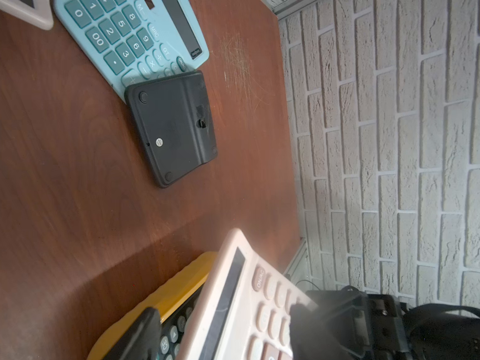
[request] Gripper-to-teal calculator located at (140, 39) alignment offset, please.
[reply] 9.7 cm left and 12.6 cm up, roughly.
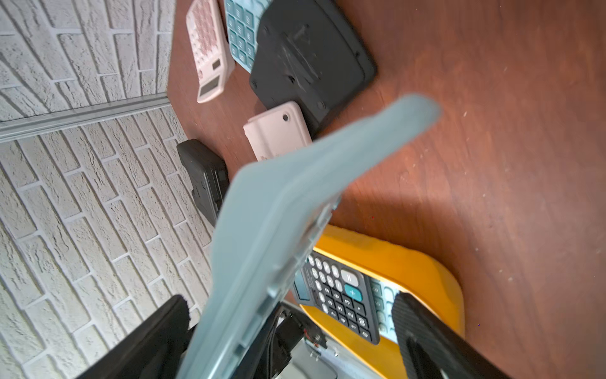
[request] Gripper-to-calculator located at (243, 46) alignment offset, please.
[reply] 7.1 cm left and 11.7 cm up, roughly.
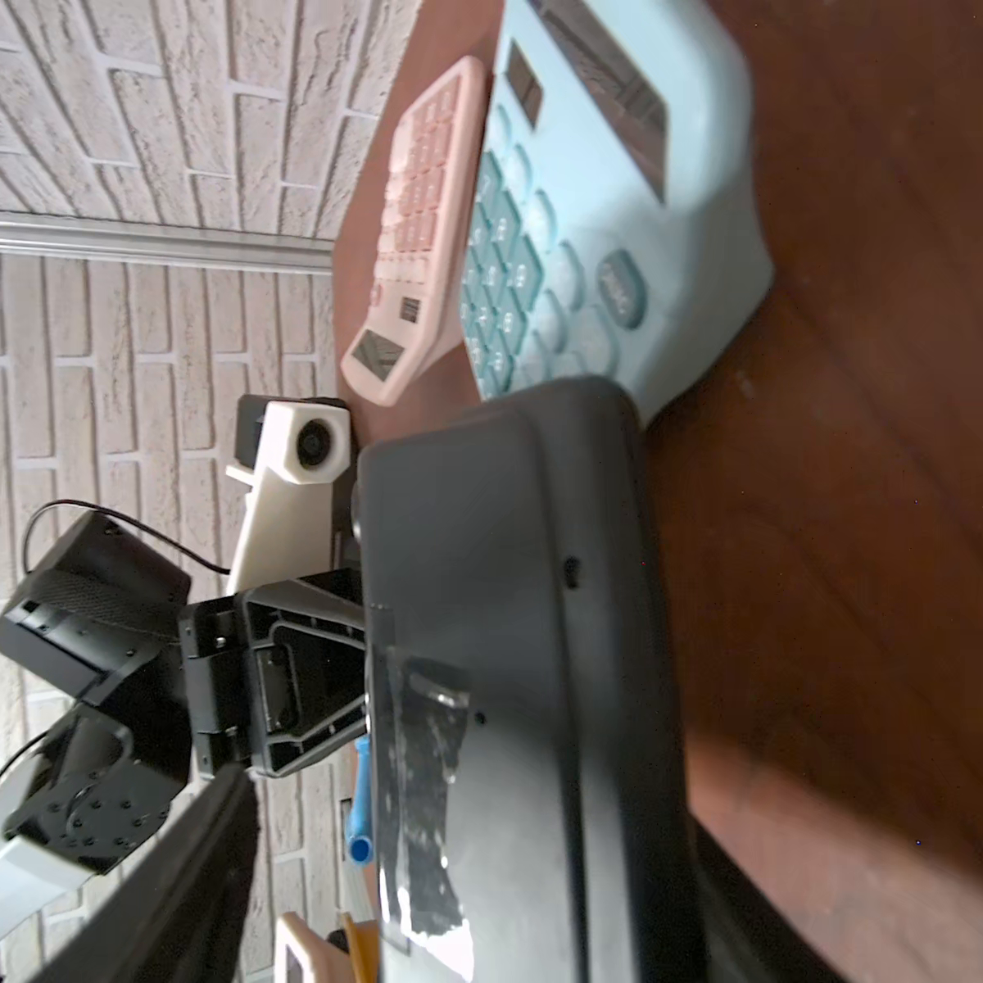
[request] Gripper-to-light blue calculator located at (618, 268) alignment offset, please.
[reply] 3.5 cm right and 7.4 cm up, roughly.
